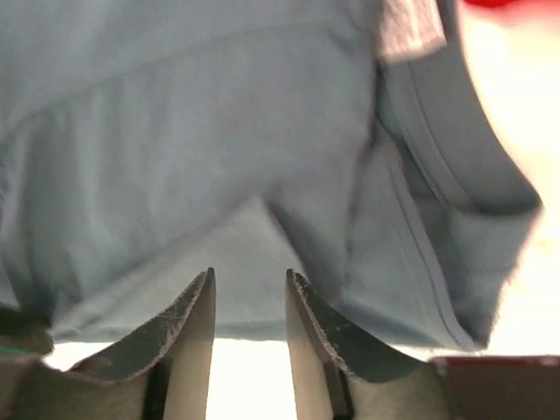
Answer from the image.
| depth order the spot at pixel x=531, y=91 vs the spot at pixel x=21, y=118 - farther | the spot at pixel x=21, y=118 |
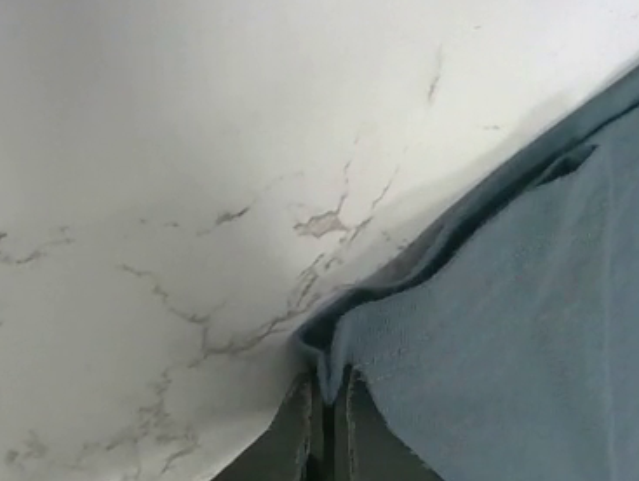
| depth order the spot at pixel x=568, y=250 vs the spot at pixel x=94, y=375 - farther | the spot at pixel x=568, y=250 |
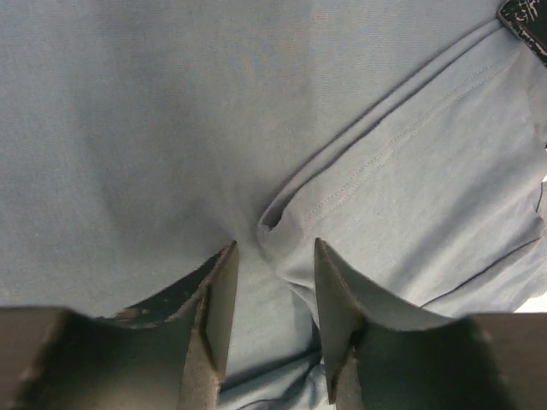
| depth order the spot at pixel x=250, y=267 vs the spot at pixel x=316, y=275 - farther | the spot at pixel x=250, y=267 |
